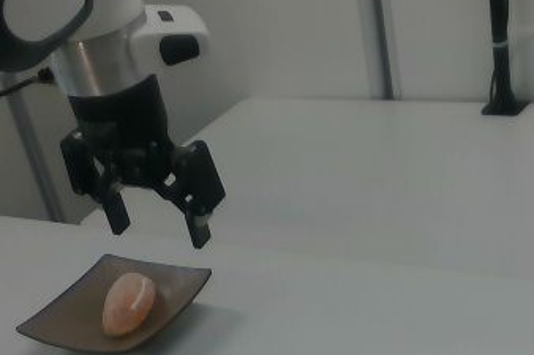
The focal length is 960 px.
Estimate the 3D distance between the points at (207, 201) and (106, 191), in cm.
10.5
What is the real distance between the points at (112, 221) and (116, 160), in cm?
8.2
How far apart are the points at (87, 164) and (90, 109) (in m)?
0.11
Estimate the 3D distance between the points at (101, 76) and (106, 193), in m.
0.14
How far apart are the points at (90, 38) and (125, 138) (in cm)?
9.1
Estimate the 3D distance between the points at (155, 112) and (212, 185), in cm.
8.1
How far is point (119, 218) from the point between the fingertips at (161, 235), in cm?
4.6
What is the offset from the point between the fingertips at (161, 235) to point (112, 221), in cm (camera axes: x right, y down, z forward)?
-4.6, -1.3, 0.1
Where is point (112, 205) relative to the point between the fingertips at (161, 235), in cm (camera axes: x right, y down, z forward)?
-4.6, -2.8, -0.3
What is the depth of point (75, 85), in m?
0.76
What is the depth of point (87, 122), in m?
0.79
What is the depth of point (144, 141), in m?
0.80
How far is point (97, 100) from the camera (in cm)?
78.5
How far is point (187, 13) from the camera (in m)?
0.79
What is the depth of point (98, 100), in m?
0.79
